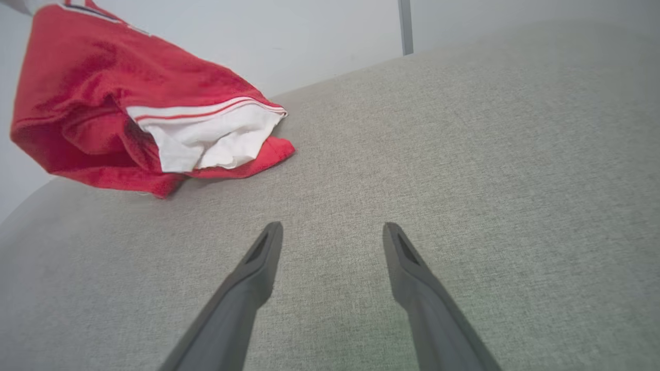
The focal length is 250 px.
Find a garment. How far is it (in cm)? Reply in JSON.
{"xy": [103, 103], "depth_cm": 21.1}
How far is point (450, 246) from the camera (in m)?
0.159
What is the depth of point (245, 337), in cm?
7.1
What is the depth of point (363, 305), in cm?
15.4
